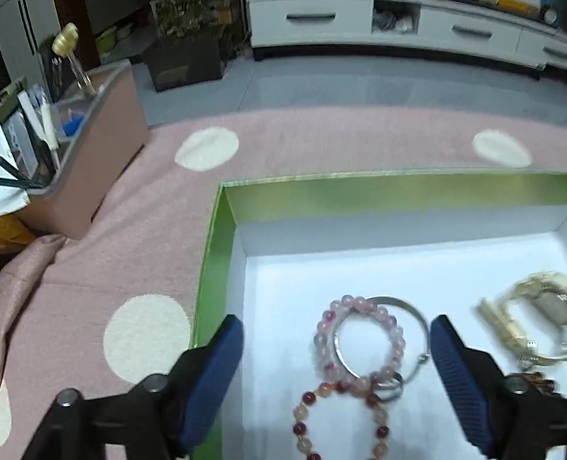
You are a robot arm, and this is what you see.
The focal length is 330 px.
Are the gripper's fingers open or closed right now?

They are open.

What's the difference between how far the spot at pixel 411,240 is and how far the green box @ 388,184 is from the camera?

~0.04 meters.

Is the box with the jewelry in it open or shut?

It's open.

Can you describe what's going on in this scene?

A robot gripper with dark fingers is positioned over a white-lined box with green edges that holds beaded bracelets, a metal bangle and a gold-toned, watch-like item. The box rests on a pinkish cloth with pale polka dots, next to a pinkish-brown container of pens and other small items. Behind it are a grey floor, a dark plant pot and white drawers.

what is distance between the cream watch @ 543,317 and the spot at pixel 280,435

~0.20 meters.

